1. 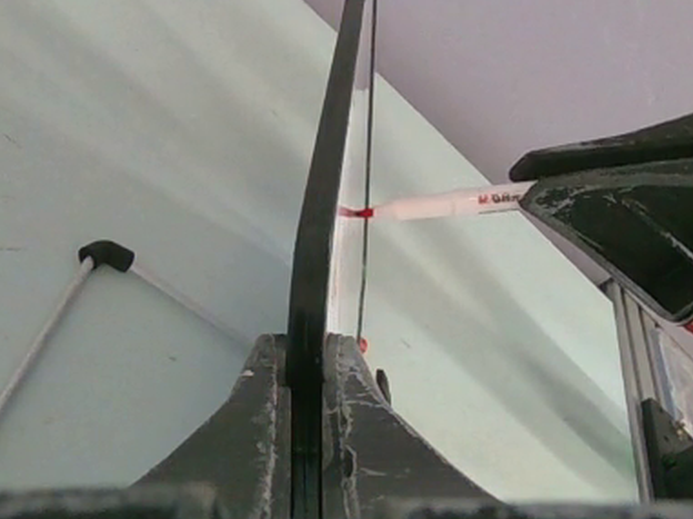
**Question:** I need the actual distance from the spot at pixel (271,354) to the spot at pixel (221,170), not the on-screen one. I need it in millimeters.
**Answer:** The distance from the spot at pixel (271,354) to the spot at pixel (221,170) is 358 mm.

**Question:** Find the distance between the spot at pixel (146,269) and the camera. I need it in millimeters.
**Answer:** By my estimate, the spot at pixel (146,269) is 370 mm from the camera.

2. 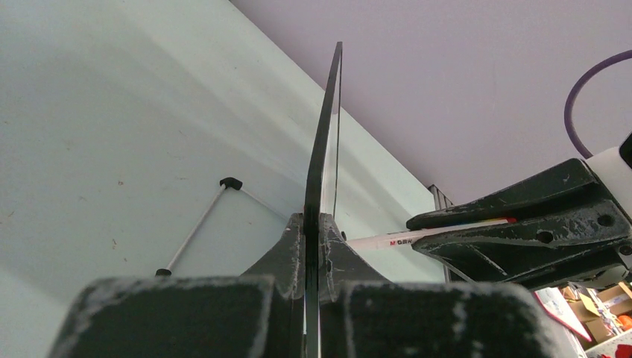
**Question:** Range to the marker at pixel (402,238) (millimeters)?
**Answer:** The z-distance from the camera to the marker at pixel (402,238) is 216 mm.

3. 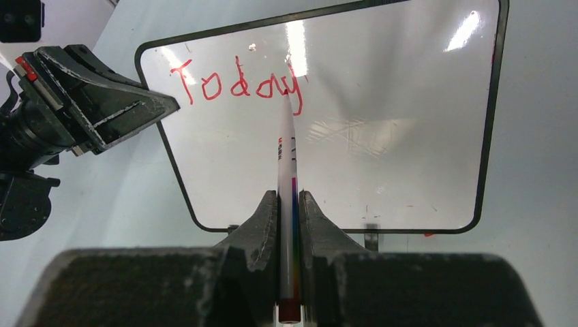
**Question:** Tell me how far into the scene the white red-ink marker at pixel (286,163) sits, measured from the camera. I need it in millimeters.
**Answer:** Relative to the camera, the white red-ink marker at pixel (286,163) sits at a depth of 149 mm.

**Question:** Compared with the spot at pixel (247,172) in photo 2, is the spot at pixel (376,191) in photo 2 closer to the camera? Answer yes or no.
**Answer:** no

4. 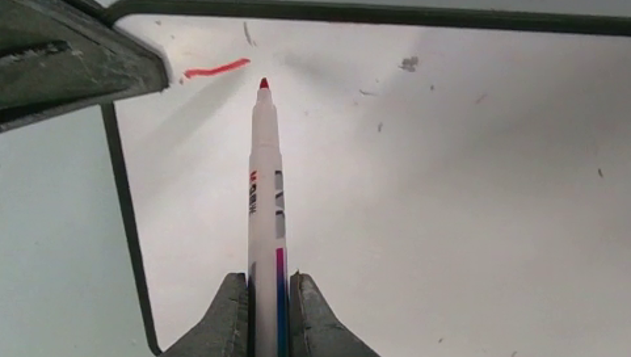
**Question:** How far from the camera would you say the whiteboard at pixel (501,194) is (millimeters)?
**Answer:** In camera coordinates, the whiteboard at pixel (501,194) has a depth of 241 mm.

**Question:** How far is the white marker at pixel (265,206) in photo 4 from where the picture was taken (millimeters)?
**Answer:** The picture puts the white marker at pixel (265,206) in photo 4 at a depth of 151 mm.

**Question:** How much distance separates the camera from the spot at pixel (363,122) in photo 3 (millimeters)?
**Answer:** In camera coordinates, the spot at pixel (363,122) in photo 3 has a depth of 247 mm.

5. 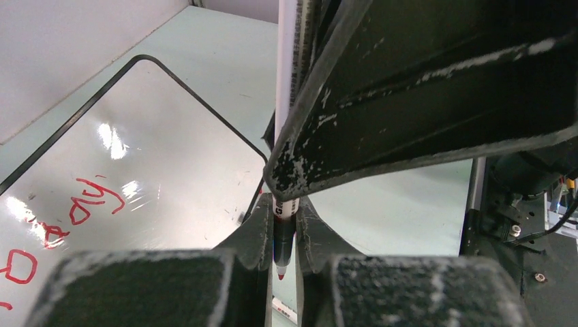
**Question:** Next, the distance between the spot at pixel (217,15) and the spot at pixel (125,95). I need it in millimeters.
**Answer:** The real-world distance between the spot at pixel (217,15) and the spot at pixel (125,95) is approximately 511 mm.

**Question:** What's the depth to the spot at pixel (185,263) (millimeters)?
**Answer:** From the lens, the spot at pixel (185,263) is about 34 mm away.

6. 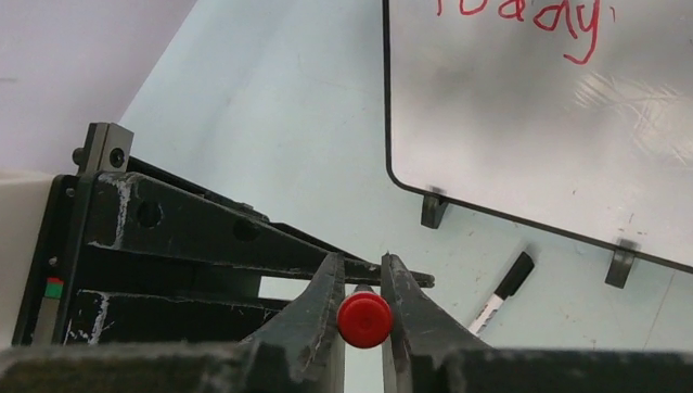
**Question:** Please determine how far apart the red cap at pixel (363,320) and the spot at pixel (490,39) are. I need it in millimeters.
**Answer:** Straight-line distance, the red cap at pixel (363,320) to the spot at pixel (490,39): 271 mm.

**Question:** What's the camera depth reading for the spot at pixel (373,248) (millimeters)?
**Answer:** The distance from the camera to the spot at pixel (373,248) is 438 mm.

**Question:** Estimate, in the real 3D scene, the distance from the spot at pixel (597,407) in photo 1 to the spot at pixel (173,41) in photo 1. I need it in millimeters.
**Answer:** The straight-line distance between the spot at pixel (597,407) in photo 1 and the spot at pixel (173,41) in photo 1 is 437 mm.

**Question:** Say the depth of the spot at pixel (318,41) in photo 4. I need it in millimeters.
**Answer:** The camera is separated from the spot at pixel (318,41) in photo 4 by 211 mm.

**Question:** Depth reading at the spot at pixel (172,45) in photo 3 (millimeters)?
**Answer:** The distance between the lens and the spot at pixel (172,45) in photo 3 is 259 mm.

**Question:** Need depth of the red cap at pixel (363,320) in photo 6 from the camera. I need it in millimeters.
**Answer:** From where the picture was taken, the red cap at pixel (363,320) in photo 6 is about 96 mm away.

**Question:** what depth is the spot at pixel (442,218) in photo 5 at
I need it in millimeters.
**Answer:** The camera is separated from the spot at pixel (442,218) in photo 5 by 383 mm.

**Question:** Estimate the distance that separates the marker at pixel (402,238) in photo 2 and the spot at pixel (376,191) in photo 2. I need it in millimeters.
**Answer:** The straight-line distance between the marker at pixel (402,238) in photo 2 and the spot at pixel (376,191) in photo 2 is 400 mm.

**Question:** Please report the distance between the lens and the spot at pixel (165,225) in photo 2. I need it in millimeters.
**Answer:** The camera sees the spot at pixel (165,225) in photo 2 at a depth of 277 mm.

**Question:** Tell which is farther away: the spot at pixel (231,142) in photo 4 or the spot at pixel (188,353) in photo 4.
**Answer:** Between the spot at pixel (188,353) in photo 4 and the spot at pixel (231,142) in photo 4, the one that lies farther from the camera is the spot at pixel (231,142) in photo 4.

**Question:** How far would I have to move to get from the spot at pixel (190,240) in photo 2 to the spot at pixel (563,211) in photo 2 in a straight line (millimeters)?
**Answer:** Taking depth into account, the spot at pixel (190,240) in photo 2 and the spot at pixel (563,211) in photo 2 are 284 mm apart.

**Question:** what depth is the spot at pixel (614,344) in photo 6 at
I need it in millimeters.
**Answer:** The depth of the spot at pixel (614,344) in photo 6 is 328 mm.

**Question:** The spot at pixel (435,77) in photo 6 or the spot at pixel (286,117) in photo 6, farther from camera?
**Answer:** Of the spot at pixel (435,77) in photo 6 and the spot at pixel (286,117) in photo 6, the one farther from the camera is the spot at pixel (286,117) in photo 6.

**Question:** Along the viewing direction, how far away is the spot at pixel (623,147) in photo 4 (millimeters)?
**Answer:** The spot at pixel (623,147) in photo 4 is at a depth of 223 mm.

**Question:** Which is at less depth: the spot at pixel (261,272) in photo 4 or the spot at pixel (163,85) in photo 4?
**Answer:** Of the spot at pixel (261,272) in photo 4 and the spot at pixel (163,85) in photo 4, nearest the camera position is the spot at pixel (261,272) in photo 4.

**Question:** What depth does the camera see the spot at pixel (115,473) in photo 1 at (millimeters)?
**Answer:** From the lens, the spot at pixel (115,473) in photo 1 is about 287 mm away.

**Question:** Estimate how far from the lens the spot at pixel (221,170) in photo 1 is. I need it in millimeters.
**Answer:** Along the camera's viewing axis, the spot at pixel (221,170) in photo 1 is 471 mm out.

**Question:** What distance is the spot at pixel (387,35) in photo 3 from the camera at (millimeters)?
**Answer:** The distance between the lens and the spot at pixel (387,35) in photo 3 is 212 mm.

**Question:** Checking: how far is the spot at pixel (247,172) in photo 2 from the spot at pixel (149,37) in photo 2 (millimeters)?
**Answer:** The spot at pixel (247,172) in photo 2 and the spot at pixel (149,37) in photo 2 sit about 240 mm from each other.

